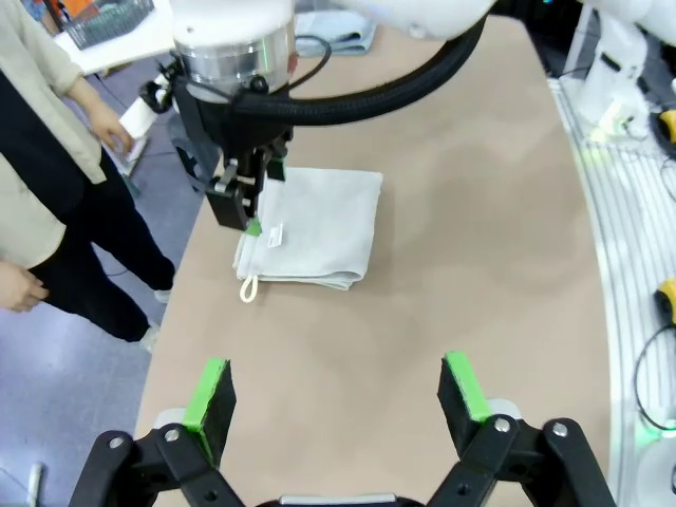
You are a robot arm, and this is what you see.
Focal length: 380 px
> Which is closer to the camera if you compare the spot at (x=424, y=462) and the spot at (x=626, y=163)?
the spot at (x=424, y=462)
> What's the range from the camera to the spot at (x=353, y=398)? Round it.
42 centimetres
> Say which is nearer to the lens: the spot at (x=643, y=447) or the spot at (x=275, y=73).
the spot at (x=275, y=73)
> What is the distance between the spot at (x=626, y=163) and the spot at (x=644, y=118), measured point to point? Round it.
14 centimetres
> How far away from the viewer does the spot at (x=644, y=118) sit? Round it.
66 centimetres
> Depth to the spot at (x=508, y=396), please. Round it.
39 centimetres
> How far is the spot at (x=353, y=398) from the spot at (x=275, y=73)? Round it.
34 centimetres
